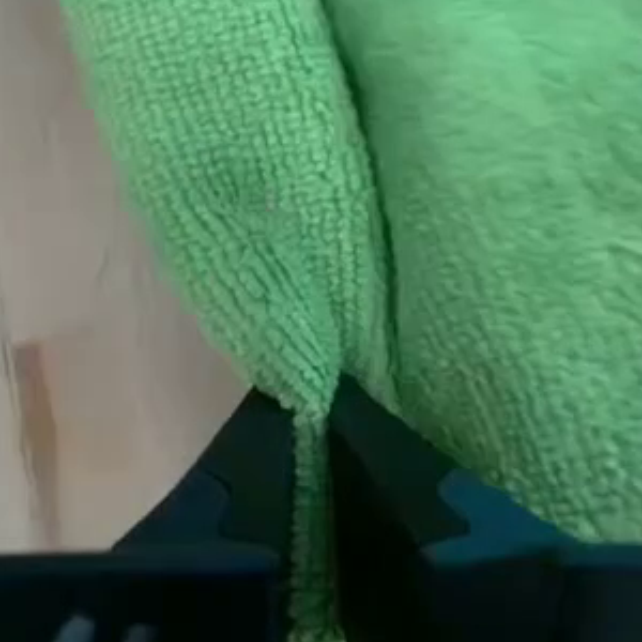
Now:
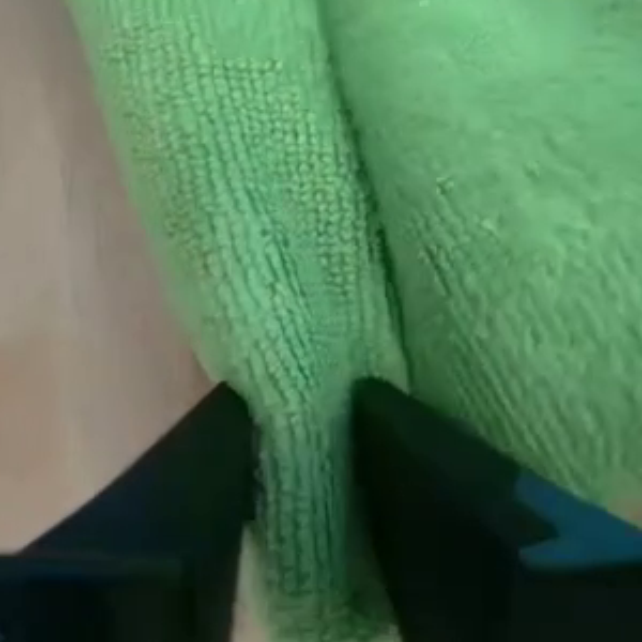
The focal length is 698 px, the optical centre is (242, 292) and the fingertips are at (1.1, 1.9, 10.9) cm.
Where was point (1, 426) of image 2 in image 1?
[70, 416]
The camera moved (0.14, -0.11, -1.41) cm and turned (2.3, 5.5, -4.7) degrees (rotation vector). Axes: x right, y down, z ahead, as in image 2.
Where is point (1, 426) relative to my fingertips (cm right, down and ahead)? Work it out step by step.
Match in image 1: (70, 416)
Lens distortion: small, but the shift is too small to rely on once the turn is undone
Depth ≈ 17.2 cm
Right of the camera = (x - centre x) * depth / focal length = (1 - 242) * 17.2 / 698 = -5.9 cm
Down from the camera = (y - centre y) * depth / focal length = (426 - 292) * 17.2 / 698 = 3.3 cm
From the fingertips = (right, down, depth) - fingertips = (-5.9, 3.3, 17.2) - (1.1, 1.9, 10.9) = (-7.0, 1.4, 6.3) cm
Would the fingertips close on that exact spot? no
